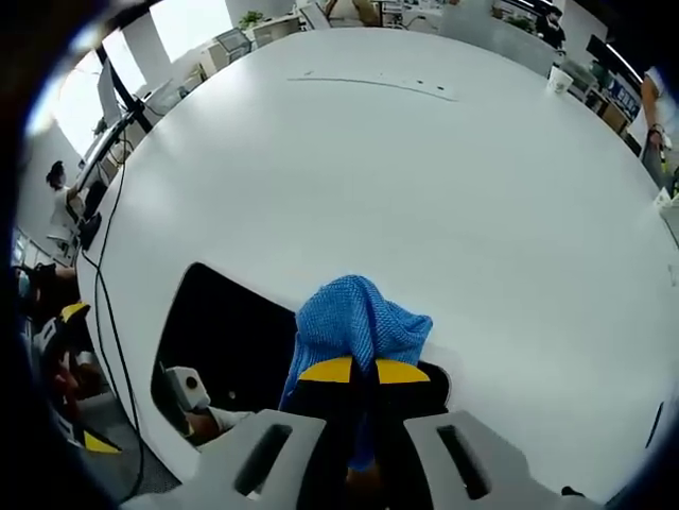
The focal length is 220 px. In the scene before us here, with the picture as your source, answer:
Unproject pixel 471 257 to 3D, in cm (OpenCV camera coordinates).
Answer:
(8.7, 0.0, 14.6)

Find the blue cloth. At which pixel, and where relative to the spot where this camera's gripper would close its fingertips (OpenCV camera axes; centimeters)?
[359, 324], offset (-0.8, -2.5, -2.8)

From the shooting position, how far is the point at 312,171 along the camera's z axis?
18.7 cm

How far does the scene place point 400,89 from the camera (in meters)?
0.240

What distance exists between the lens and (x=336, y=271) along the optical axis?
0.150 m

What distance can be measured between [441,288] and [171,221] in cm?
27.4

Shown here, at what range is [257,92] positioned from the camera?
0.912ft

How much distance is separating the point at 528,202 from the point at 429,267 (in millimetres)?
133

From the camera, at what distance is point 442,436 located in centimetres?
5.0

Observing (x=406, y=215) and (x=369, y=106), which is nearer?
(x=406, y=215)

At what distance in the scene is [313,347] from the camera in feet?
0.360

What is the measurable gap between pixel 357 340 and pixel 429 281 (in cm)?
6.9

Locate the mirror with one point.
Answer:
(228, 335)

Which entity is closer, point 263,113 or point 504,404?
point 504,404

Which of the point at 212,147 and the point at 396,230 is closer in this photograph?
the point at 396,230

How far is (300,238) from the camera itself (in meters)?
0.162

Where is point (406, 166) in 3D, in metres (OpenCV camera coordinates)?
(0.049, -0.081, 0.181)

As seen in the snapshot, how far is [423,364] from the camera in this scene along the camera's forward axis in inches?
4.71
